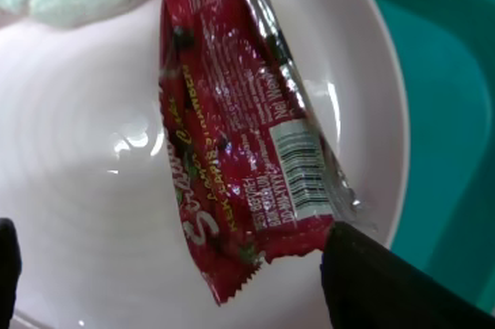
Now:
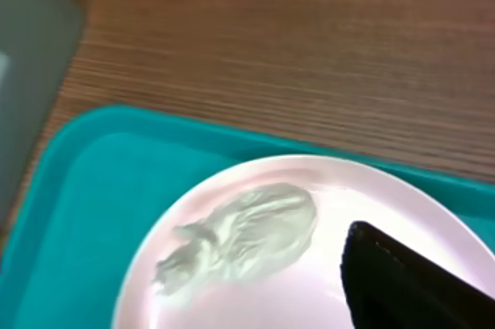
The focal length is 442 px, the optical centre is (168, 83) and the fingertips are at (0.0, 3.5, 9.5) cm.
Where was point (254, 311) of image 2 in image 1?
[62, 67]
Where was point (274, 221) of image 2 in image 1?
out of view
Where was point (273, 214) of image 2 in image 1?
out of view
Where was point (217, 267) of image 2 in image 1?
out of view
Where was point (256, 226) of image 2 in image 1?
out of view
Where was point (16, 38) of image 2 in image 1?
out of view
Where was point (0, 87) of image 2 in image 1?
out of view
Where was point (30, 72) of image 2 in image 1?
out of view
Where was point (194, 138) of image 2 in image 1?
out of view
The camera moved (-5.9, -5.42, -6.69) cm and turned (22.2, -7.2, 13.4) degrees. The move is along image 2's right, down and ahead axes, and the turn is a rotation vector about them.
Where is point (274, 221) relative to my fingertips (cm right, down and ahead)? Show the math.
Same point in image 1: out of view, so can't triangulate
Depth ≈ 20.6 cm
Right of the camera = (x - centre x) * depth / focal length = (274 - 168) * 20.6 / 442 = 4.9 cm
Down from the camera = (y - centre y) * depth / focal length = (221 - 83) * 20.6 / 442 = 6.4 cm
From the fingertips = (right, down, depth) - fingertips = (4.9, 6.4, 20.6) - (0.0, 3.5, 9.5) = (4.9, 2.9, 11.1) cm
Between the fingers? no
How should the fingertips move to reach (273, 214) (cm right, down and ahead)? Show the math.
Same point in image 1: out of view, so can't triangulate
Depth ≈ 20.7 cm
Right of the camera = (x - centre x) * depth / focal length = (273 - 168) * 20.7 / 442 = 4.9 cm
Down from the camera = (y - centre y) * depth / focal length = (214 - 83) * 20.7 / 442 = 6.1 cm
From the fingertips = (right, down, depth) - fingertips = (4.9, 6.1, 20.7) - (0.0, 3.5, 9.5) = (4.9, 2.6, 11.2) cm
Between the fingers? no
